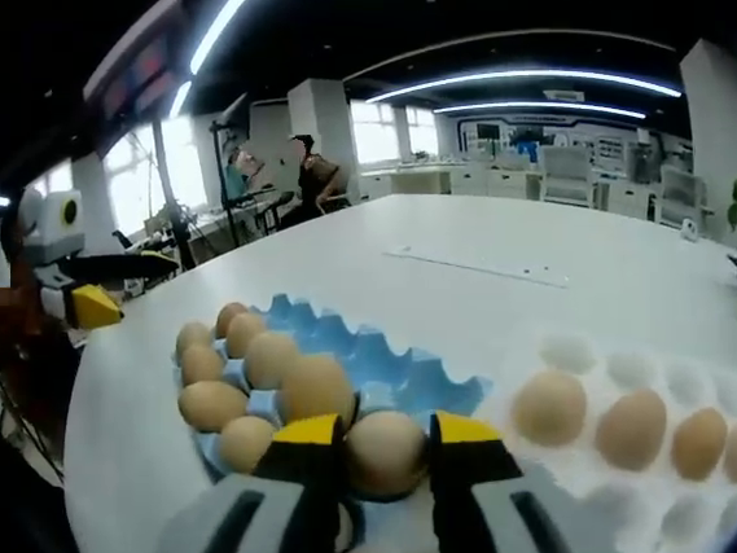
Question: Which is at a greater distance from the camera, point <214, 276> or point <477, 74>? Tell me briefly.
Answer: Point <477, 74>, I'd say.

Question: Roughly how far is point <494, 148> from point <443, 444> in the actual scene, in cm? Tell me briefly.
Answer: It's about 587.0 cm.

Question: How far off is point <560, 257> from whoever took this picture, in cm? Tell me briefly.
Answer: I'd say 33.8 cm.

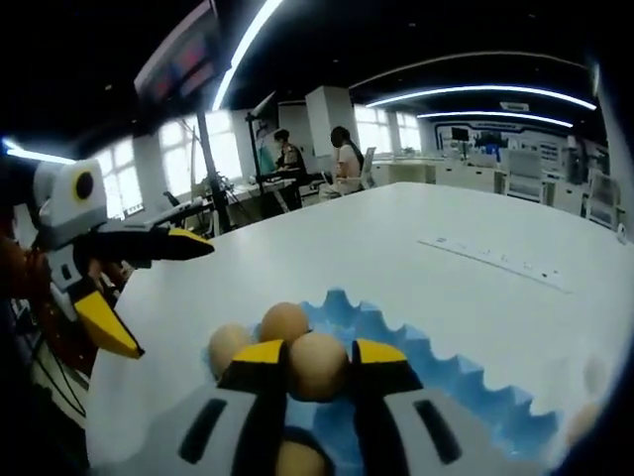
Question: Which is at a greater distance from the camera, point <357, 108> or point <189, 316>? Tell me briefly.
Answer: Point <357, 108>, I'd say.

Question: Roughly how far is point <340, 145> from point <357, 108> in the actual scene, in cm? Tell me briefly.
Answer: It's about 362.8 cm.

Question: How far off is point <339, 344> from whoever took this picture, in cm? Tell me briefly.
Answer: I'd say 11.6 cm.

